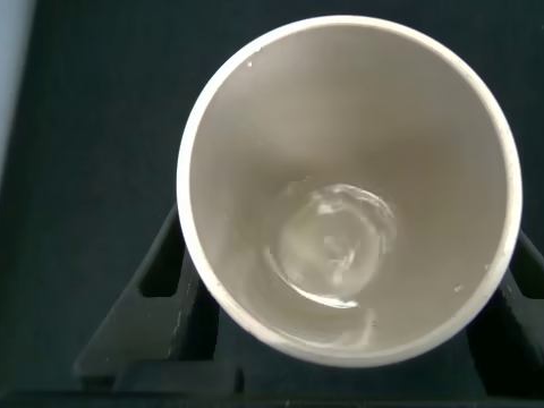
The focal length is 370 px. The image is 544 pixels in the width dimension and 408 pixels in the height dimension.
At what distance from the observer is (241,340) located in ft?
0.644

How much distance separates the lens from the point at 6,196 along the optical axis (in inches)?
9.20

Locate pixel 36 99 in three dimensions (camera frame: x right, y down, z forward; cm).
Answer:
(-15.5, -6.9, 25.2)

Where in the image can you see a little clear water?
(334, 243)

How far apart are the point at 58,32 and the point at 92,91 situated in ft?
0.187

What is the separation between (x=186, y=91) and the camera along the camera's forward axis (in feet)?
0.809

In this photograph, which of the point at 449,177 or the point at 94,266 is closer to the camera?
the point at 449,177

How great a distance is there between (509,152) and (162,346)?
0.078m

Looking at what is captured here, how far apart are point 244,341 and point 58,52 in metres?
0.231

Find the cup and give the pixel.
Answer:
[283, 125]

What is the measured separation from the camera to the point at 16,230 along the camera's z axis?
22.7cm

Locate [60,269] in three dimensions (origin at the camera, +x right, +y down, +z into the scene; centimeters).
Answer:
(-12.0, 3.7, 21.7)

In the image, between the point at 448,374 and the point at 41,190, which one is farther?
the point at 41,190

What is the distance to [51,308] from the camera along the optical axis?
21.1cm

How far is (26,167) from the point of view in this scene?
0.238m

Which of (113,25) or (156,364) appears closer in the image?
(156,364)

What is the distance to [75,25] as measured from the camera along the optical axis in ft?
0.875

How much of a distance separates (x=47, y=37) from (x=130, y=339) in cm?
27.3

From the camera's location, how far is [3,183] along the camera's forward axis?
0.237 metres
